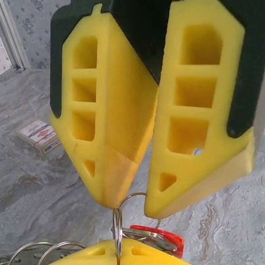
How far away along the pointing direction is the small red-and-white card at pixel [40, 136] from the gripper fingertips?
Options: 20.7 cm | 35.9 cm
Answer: 35.9 cm
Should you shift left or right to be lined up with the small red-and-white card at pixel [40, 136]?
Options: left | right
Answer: left
